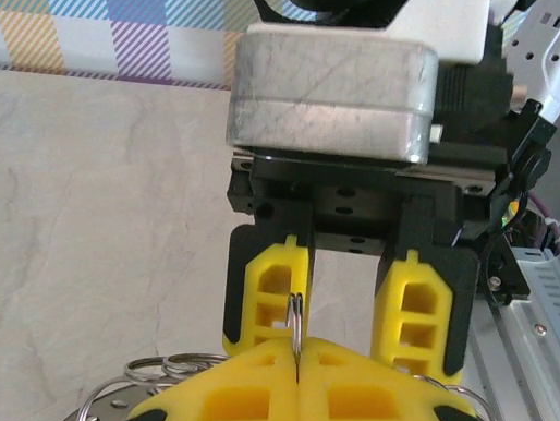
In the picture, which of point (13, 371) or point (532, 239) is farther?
point (532, 239)

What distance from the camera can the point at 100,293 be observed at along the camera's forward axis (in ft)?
1.190

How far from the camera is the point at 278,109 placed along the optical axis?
0.084 m

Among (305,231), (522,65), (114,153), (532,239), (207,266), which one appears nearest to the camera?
(305,231)

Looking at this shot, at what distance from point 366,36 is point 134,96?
0.610 meters

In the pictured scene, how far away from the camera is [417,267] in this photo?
130 mm

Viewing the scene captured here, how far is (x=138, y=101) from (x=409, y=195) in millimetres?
559

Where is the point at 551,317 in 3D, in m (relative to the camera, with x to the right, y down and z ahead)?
(0.242, 0.095, 0.371)

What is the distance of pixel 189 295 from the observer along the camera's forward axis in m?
0.367

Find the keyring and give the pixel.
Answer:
[295,319]

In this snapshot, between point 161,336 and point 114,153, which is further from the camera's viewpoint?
point 114,153

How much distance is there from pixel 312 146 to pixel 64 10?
72.2cm

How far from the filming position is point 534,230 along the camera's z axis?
45.5 centimetres

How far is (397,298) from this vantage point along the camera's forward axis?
0.130 m

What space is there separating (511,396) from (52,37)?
76.9 centimetres

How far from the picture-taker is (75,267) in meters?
0.381

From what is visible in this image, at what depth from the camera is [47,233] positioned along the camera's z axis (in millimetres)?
410

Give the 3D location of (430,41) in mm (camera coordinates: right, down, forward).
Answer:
(30, -33, 82)
